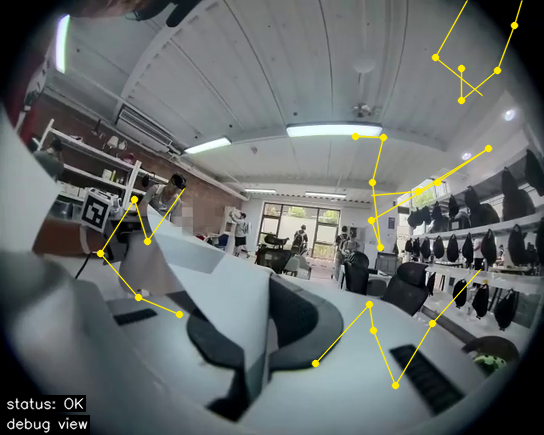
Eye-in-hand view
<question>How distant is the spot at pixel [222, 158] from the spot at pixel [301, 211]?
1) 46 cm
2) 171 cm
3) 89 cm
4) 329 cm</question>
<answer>4) 329 cm</answer>
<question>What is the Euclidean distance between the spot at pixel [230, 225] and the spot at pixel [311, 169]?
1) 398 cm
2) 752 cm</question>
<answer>1) 398 cm</answer>
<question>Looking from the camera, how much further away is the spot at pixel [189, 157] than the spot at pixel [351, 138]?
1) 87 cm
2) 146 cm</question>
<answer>2) 146 cm</answer>
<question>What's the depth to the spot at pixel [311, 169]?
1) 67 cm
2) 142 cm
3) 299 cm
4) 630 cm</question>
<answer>3) 299 cm</answer>
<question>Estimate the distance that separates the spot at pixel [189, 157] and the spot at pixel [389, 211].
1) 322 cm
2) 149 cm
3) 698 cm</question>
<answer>3) 698 cm</answer>
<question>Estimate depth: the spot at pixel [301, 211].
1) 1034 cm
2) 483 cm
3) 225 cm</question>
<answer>2) 483 cm</answer>
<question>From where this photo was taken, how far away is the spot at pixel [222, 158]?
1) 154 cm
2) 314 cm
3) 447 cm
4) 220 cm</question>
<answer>2) 314 cm</answer>
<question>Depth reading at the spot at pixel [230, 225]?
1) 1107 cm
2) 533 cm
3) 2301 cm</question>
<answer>2) 533 cm</answer>
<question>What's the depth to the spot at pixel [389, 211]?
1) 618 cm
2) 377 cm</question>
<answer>2) 377 cm</answer>
